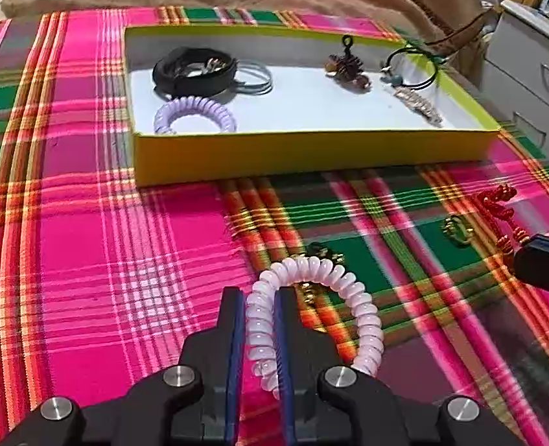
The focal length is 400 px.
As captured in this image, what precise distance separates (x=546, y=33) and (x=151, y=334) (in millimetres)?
983

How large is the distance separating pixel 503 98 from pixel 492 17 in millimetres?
208

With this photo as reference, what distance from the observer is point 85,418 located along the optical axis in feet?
0.229

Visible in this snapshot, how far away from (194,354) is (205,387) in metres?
0.012

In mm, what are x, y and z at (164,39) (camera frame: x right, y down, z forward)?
(-88, -146, 286)

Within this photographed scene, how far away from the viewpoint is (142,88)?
0.268 meters

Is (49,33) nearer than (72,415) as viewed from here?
No

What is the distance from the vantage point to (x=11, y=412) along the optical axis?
0.115 meters

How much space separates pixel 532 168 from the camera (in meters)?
0.324

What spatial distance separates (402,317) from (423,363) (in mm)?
26

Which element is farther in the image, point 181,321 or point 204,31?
point 204,31

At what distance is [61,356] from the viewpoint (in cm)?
13.7

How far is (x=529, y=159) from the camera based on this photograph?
0.334 meters

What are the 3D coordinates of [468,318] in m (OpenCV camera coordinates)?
(0.105, 0.053, 0.194)

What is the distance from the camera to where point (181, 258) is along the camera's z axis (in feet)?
0.599

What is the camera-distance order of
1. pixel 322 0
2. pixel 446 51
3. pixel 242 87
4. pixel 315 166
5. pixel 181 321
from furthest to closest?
1. pixel 446 51
2. pixel 322 0
3. pixel 242 87
4. pixel 315 166
5. pixel 181 321

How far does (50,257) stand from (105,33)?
0.258 meters

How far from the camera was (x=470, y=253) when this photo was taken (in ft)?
0.748

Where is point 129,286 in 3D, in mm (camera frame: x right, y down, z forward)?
(-64, 29, 166)

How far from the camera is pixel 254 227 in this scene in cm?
20.5

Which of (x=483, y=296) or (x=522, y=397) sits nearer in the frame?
(x=522, y=397)

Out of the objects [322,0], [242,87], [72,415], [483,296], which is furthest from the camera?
[322,0]

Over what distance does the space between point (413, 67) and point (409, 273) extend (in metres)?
0.254
